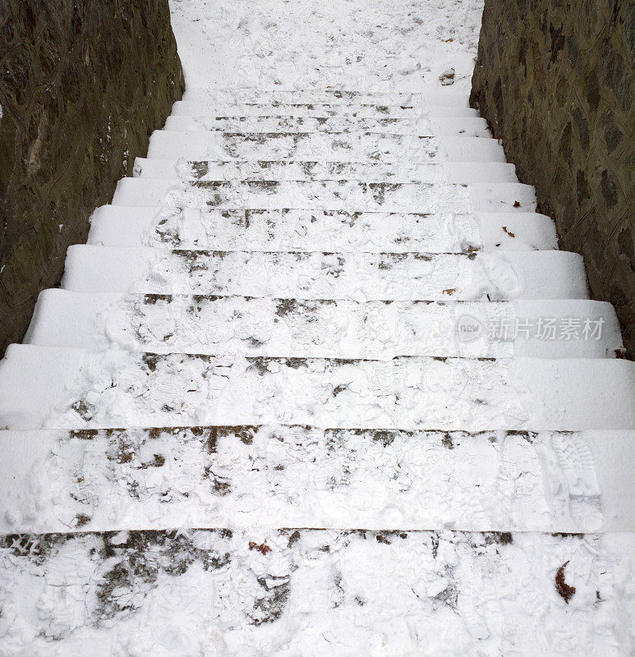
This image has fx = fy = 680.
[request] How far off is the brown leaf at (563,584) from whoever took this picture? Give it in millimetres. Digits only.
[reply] 1418
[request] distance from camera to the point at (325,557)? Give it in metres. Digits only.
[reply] 1.452
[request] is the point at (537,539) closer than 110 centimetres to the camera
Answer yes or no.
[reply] No.
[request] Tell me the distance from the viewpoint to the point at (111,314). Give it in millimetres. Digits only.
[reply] 1936
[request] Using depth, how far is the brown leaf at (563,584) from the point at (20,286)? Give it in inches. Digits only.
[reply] 62.4
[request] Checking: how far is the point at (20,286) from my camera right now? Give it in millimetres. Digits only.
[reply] 1923
